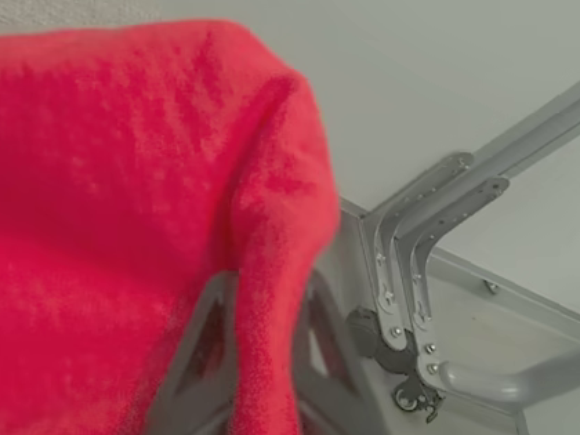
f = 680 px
depth reading for the point at x=562, y=286 ... 107.7 cm
depth reading for the point at x=402, y=200 ... 88.2 cm
depth reading for the point at x=416, y=211 ... 87.9 cm
depth reading for the point at x=530, y=195 ... 90.1 cm
depth reading for the point at x=376, y=229 ... 91.1 cm
